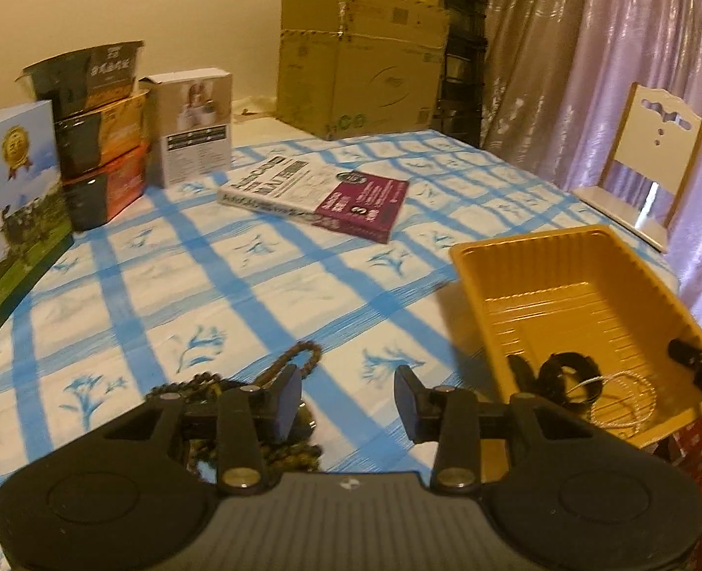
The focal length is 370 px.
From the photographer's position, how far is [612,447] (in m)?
0.058

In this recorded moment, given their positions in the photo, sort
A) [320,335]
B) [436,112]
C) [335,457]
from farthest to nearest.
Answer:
[436,112] > [320,335] > [335,457]

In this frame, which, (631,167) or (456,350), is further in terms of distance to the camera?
(631,167)

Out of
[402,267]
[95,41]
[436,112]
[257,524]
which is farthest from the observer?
[436,112]

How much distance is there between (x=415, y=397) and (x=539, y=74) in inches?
72.33

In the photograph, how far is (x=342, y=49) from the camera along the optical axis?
2.279 feet

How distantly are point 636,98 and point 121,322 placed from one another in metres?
1.733

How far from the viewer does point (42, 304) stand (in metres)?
0.290

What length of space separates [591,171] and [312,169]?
1393mm

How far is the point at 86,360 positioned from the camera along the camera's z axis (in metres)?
0.255

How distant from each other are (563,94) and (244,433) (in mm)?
1799

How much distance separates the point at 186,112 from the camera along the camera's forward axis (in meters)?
0.486

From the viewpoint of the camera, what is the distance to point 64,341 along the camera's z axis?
0.263m

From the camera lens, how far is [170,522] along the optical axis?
1.73 inches

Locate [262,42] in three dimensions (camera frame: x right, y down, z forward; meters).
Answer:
(-0.295, -0.815, 1.008)

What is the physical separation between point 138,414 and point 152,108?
0.549m

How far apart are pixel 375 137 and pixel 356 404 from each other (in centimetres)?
74.3

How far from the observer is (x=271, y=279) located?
1.244ft

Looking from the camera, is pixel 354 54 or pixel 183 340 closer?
pixel 183 340

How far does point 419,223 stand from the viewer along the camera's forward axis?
0.522m

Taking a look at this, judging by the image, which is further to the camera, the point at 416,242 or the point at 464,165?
the point at 464,165

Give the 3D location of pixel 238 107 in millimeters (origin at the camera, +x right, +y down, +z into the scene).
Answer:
(-349, -551, 1001)

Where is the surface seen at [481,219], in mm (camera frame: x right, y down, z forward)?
(216, -109, 572)
